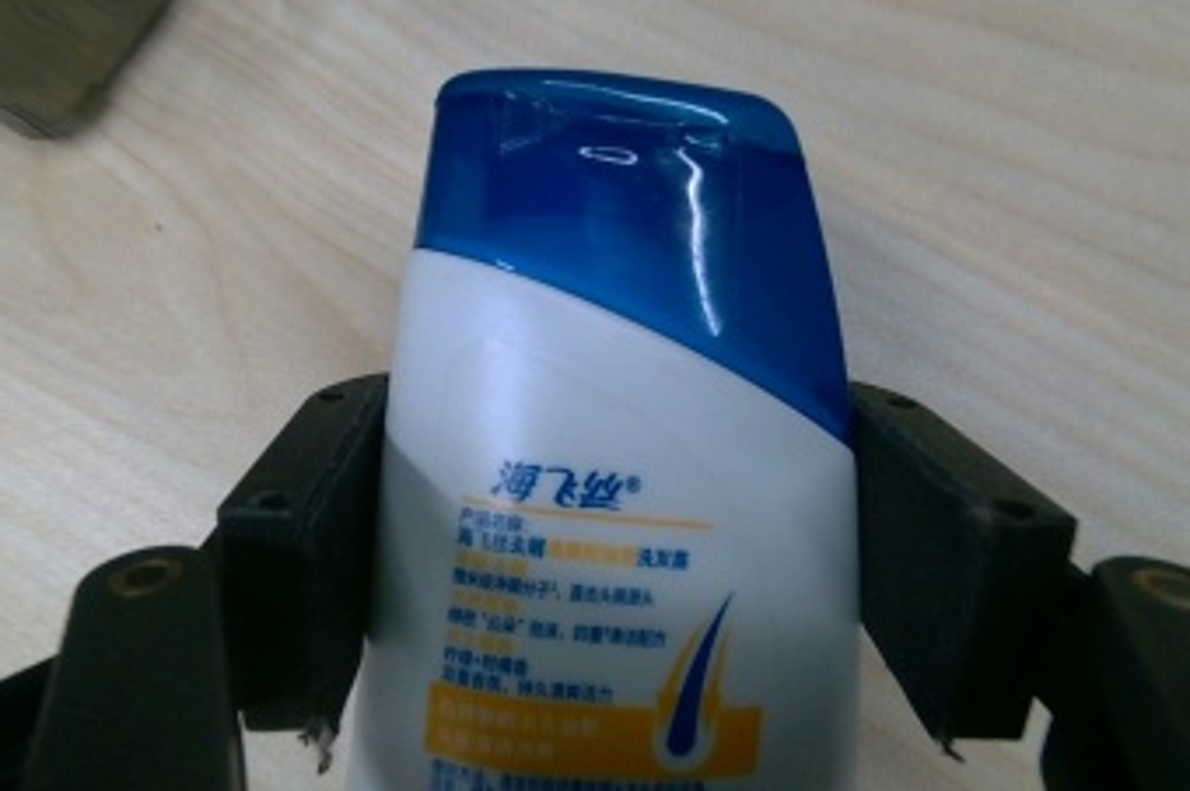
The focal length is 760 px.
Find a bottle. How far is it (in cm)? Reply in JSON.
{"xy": [610, 635], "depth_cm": 7.2}
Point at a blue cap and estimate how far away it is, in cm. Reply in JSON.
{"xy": [617, 187], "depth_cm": 7.9}
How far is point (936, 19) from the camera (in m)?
0.13
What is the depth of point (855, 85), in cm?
13.0
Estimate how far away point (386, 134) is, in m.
0.13
